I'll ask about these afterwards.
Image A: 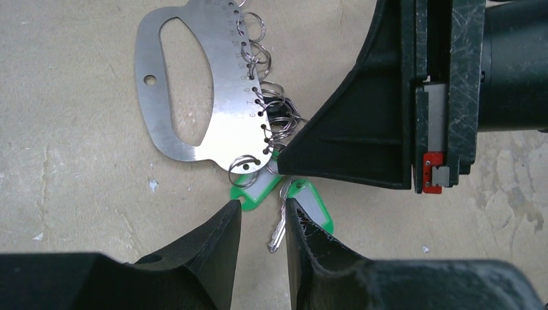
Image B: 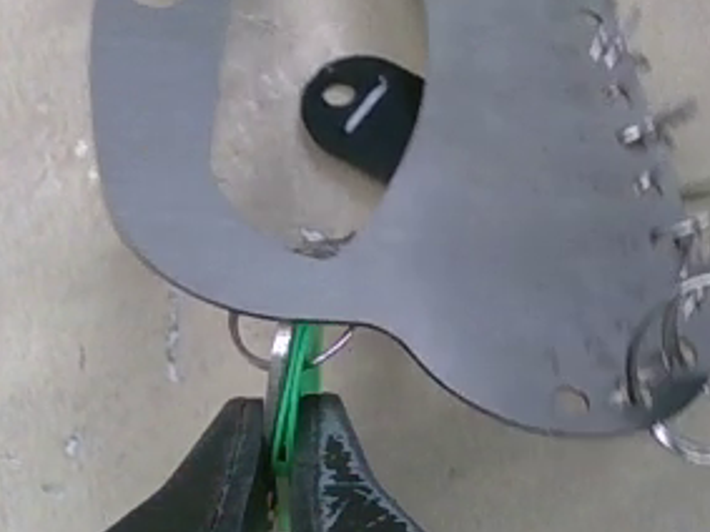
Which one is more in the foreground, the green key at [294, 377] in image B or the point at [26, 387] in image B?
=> The green key at [294, 377] in image B, I think.
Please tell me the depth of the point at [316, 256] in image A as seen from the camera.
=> It's 74 mm away.
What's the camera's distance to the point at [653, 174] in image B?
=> The depth is 139 mm.
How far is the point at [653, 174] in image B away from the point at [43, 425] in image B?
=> That's roughly 104 mm.
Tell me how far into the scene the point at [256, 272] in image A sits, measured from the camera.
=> 180 mm, roughly.
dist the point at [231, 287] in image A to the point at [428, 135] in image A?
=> I'd say 103 mm.
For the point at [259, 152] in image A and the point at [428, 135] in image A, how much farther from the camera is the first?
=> Depth difference is 81 mm.
